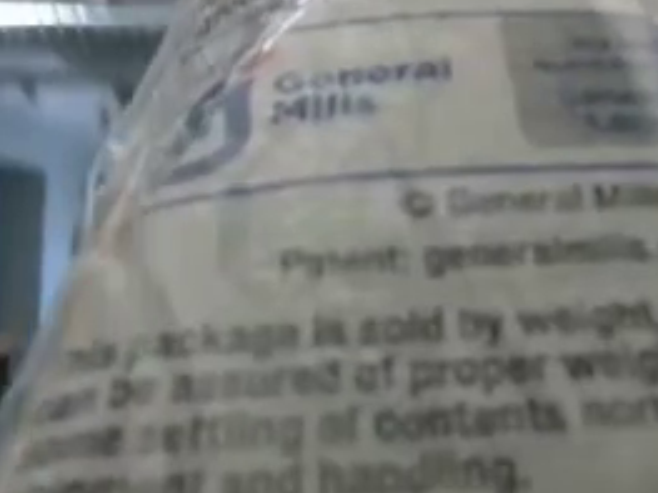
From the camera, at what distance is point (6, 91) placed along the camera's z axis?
164.52 inches

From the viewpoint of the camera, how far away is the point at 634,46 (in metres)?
0.060

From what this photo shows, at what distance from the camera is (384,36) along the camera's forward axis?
0.199ft

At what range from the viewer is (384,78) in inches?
2.28

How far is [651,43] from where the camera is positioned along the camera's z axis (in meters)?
0.060

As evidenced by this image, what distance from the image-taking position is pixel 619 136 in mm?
54

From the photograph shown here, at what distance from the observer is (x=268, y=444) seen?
0.045 m

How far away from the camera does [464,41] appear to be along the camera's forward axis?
0.195ft
